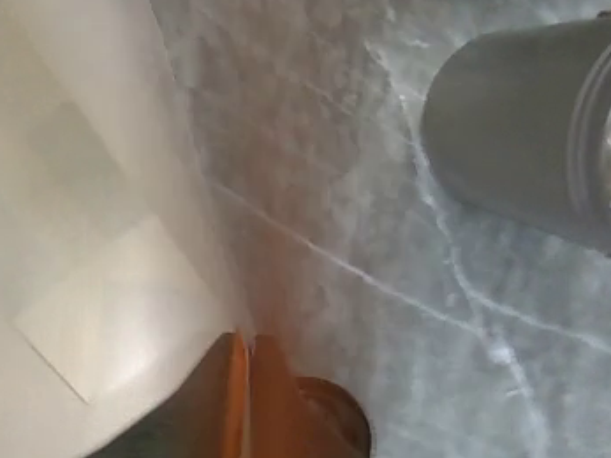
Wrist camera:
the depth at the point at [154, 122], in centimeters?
38.8
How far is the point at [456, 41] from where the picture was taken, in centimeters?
40.5
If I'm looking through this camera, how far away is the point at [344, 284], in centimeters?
41.6
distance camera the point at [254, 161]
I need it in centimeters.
38.8
